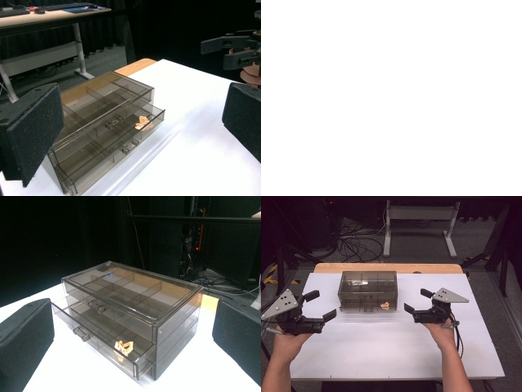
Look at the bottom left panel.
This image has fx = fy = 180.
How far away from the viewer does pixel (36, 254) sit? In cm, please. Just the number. 102.9
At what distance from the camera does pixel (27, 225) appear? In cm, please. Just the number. 94.3
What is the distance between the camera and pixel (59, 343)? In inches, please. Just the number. 13.4
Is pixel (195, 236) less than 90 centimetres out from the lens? No.
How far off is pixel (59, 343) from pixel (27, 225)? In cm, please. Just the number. 88.6
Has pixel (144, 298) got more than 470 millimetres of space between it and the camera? No.
